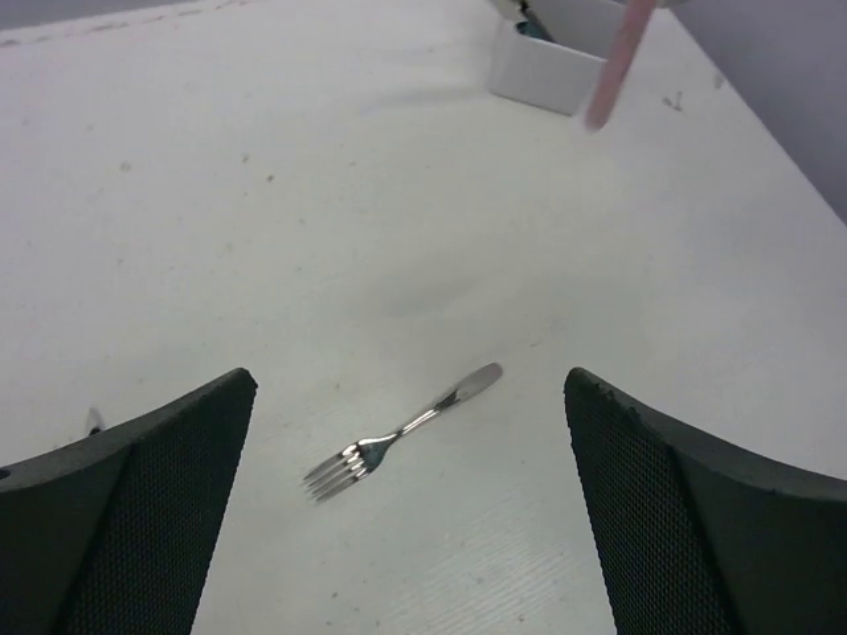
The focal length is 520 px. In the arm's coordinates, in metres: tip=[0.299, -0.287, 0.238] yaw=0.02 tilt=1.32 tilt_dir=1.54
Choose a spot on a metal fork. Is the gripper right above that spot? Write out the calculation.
Metal fork: pixel (342, 470)
Going straight down, the gripper lands at: (350, 506)
Gap right in the image ≈ -0.008 m
Gap up in the image ≈ 0.023 m
Image right, in the arm's axes = (cos(yaw), sin(yaw)) = (cos(0.02), sin(0.02)) = (1.000, 0.020)
Image up, in the arm's axes = (-sin(yaw), cos(yaw)) = (-0.020, 1.000)
Move = gap right × image right + gap up × image up = -0.008 × (1.000, 0.020) + 0.023 × (-0.020, 1.000) = (-0.008, 0.023) m
Target = tip + move = (0.299, -0.287) + (-0.008, 0.023) = (0.291, -0.264) m
Length of the move = √((-0.008)² + 0.023²) = 0.024 m
Lined up (within 0.02 m)? 0.024 ≥ 0.02, so no
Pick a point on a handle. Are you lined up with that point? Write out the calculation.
Handle: pixel (490, 373)
Going straight down, the gripper lands at: (350, 506)
Gap right in the image ≈ 0.099 m
Gap up in the image ≈ 0.099 m
Image right, in the arm's axes = (cos(yaw), sin(yaw)) = (cos(0.02), sin(0.02)) = (1.000, 0.020)
Image up, in the arm's axes = (-sin(yaw), cos(yaw)) = (-0.020, 1.000)
Move = gap right × image right + gap up × image up = 0.099 × (1.000, 0.020) + 0.099 × (-0.020, 1.000) = (0.097, 0.101) m
Target = tip + move = (0.299, -0.287) + (0.097, 0.101) = (0.396, -0.186) m
Length of the move = √(0.097² + 0.101²) = 0.140 m
Lined up (within 0.02 m)? 0.140 ≥ 0.02, so no
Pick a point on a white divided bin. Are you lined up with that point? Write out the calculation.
White divided bin: pixel (536, 72)
Going straight down, the gripper lands at: (350, 506)
Gap right in the image ≈ 0.140 m
Gap up in the image ≈ 0.376 m
Image right, in the arm's axes = (cos(yaw), sin(yaw)) = (cos(0.02), sin(0.02)) = (1.000, 0.020)
Image up, in the arm's axes = (-sin(yaw), cos(yaw)) = (-0.020, 1.000)
Move = gap right × image right + gap up × image up = 0.140 × (1.000, 0.020) + 0.376 × (-0.020, 1.000) = (0.132, 0.379) m
Target = tip + move = (0.299, -0.287) + (0.132, 0.379) = (0.431, 0.092) m
Length of the move = √(0.132² + 0.379²) = 0.401 m
Lined up (within 0.02 m)? 0.401 ≥ 0.02, so no
